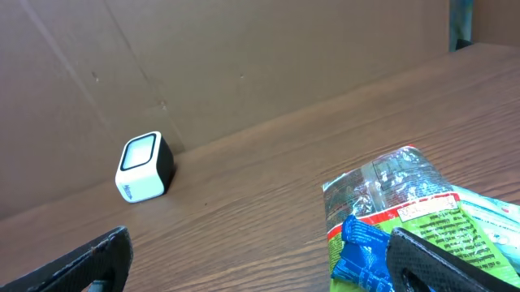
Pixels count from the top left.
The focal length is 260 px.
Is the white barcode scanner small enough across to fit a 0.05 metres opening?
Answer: nope
